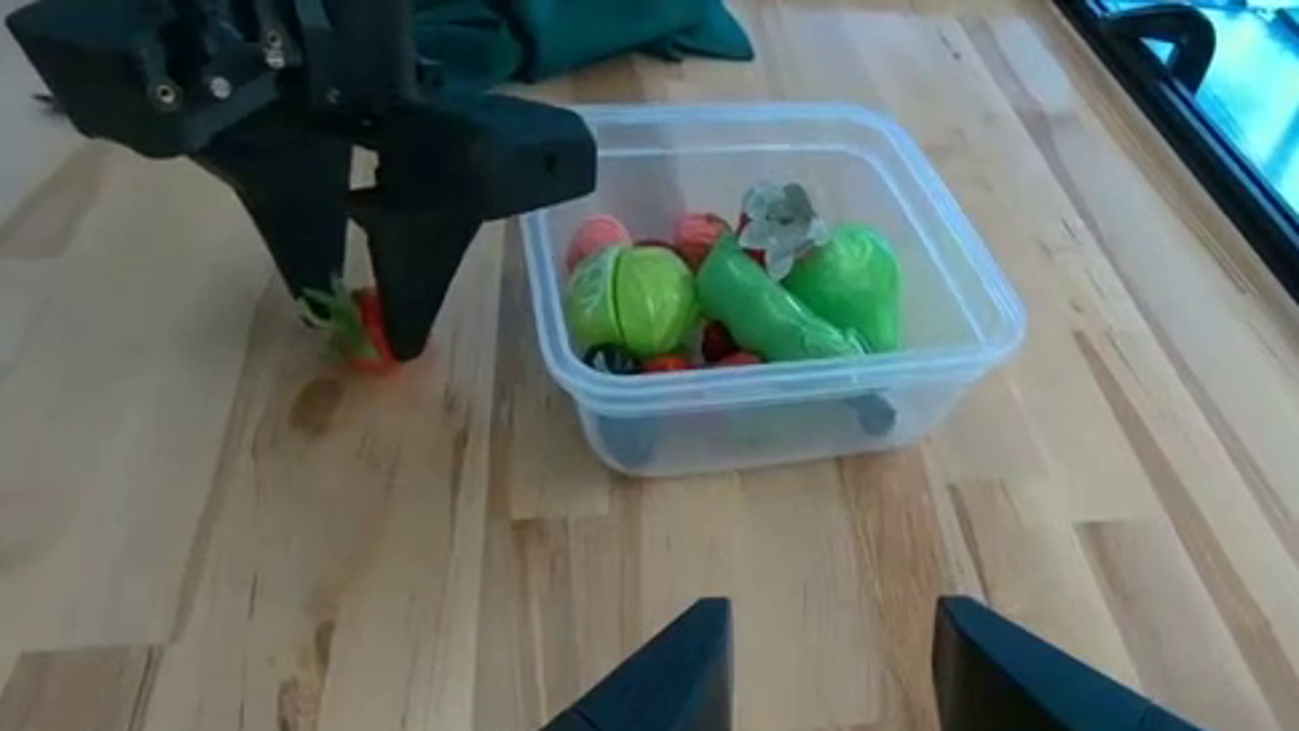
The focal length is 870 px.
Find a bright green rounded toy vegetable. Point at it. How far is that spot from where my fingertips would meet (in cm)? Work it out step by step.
Where the fingertips would meet: at (848, 633), depth ~ 10.9 cm
Bright green rounded toy vegetable: at (780, 330), depth ~ 33.3 cm
Forward = object depth - fingertip depth = 33.3 - 10.9 = 22.4 cm
Right of the fingertips ~ -0.4 cm
Down from the fingertips ~ -7.8 cm
Total distance = sqrt(forward**2 + right**2 + down**2) = sqrt(22.4**2 + (-0.4)**2 + (-7.8)**2) = 23.7 cm
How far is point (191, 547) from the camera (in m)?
0.28
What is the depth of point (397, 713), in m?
0.26
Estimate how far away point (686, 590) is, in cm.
29.7
